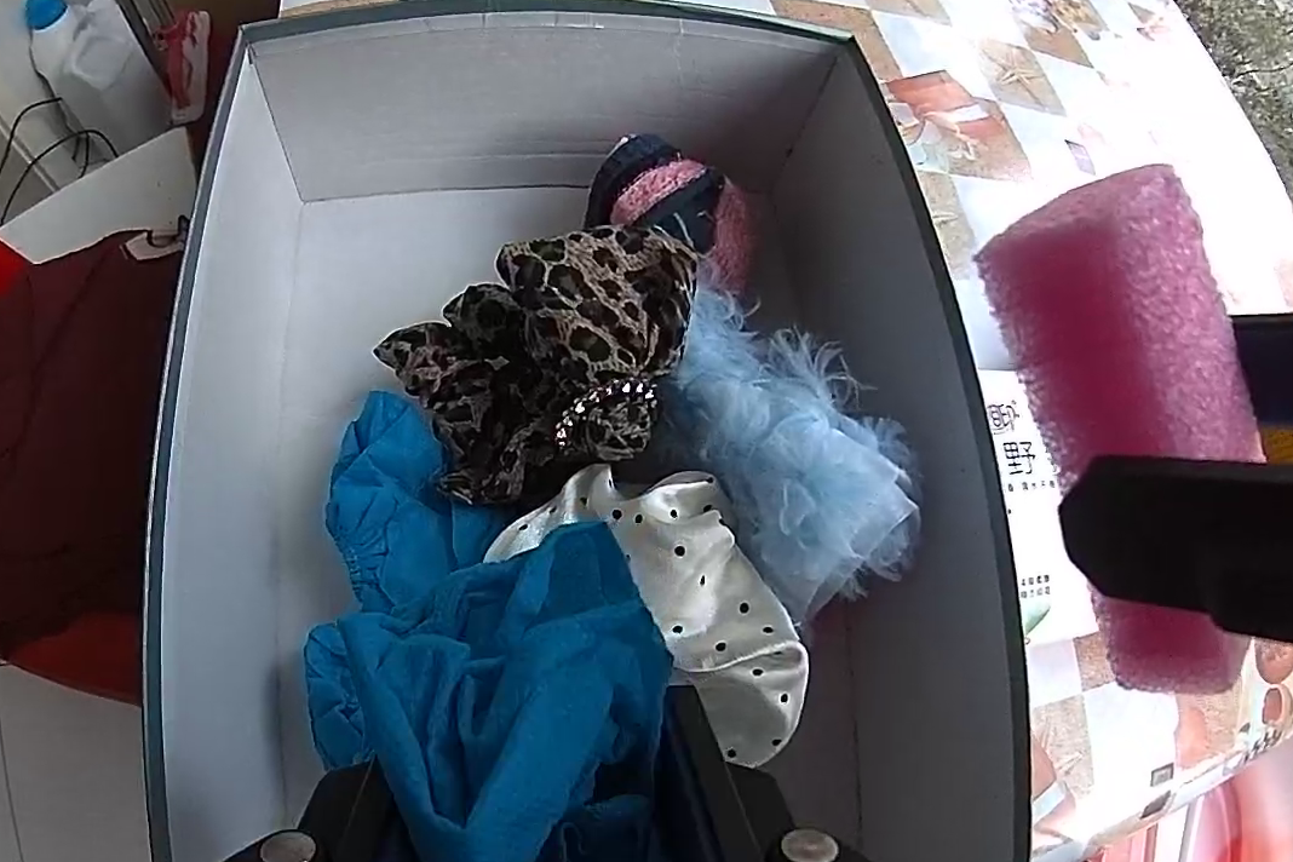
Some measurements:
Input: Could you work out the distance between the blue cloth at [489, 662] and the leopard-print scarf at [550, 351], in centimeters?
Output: 12.6 centimeters
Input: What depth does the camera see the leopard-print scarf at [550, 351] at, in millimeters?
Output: 203 millimeters
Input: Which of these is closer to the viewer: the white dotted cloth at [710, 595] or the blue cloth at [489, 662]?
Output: the blue cloth
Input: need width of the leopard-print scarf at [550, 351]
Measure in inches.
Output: 3.6 inches
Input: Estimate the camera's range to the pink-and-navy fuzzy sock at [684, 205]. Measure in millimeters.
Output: 228 millimeters
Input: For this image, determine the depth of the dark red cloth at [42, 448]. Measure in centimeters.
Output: 47.4 centimeters
